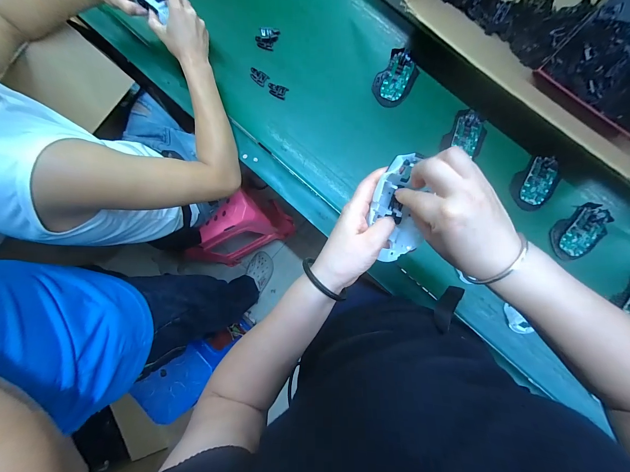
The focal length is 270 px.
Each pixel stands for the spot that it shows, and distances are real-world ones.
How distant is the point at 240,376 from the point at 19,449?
198 millimetres

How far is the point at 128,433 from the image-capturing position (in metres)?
1.20

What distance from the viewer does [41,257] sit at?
0.93 meters

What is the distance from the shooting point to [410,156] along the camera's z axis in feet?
0.89

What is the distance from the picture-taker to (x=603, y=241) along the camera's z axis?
509 mm

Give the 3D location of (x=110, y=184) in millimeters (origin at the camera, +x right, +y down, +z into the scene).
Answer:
(-306, -77, 405)

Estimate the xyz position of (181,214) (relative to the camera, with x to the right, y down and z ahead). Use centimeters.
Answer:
(-34.6, -5.5, 70.2)

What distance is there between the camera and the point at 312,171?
0.57 m

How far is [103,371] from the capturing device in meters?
0.45

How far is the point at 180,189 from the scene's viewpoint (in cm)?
47.3

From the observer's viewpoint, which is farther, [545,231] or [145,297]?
[145,297]

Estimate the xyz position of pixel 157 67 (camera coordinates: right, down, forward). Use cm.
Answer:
(-35.5, -38.2, 61.1)

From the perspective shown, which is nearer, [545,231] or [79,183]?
[79,183]

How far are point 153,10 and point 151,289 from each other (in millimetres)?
561

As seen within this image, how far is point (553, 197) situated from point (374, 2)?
0.54 metres

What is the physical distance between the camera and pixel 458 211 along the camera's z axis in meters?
0.22

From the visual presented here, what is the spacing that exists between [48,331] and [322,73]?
659 millimetres

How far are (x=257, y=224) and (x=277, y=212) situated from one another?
0.32m

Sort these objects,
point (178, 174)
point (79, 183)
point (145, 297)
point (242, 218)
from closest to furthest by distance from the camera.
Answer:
1. point (79, 183)
2. point (178, 174)
3. point (145, 297)
4. point (242, 218)

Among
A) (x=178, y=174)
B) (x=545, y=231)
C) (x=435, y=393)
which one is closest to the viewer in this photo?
(x=435, y=393)

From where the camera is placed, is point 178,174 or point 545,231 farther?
point 545,231

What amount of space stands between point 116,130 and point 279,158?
0.53 m

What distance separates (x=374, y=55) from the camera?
0.57m
